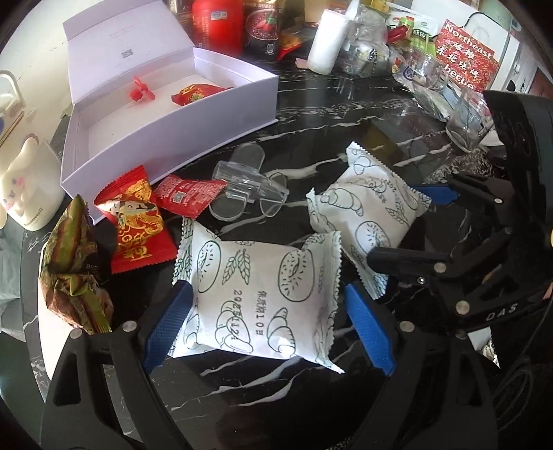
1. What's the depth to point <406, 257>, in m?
0.10m, roughly.
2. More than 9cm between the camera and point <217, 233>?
yes
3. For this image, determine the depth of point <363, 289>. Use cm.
I'd say 10cm.
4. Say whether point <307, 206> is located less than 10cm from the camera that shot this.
no
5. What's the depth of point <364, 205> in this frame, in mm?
Around 127mm.
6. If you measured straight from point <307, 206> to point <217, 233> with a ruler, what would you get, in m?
Roughly 0.08m.
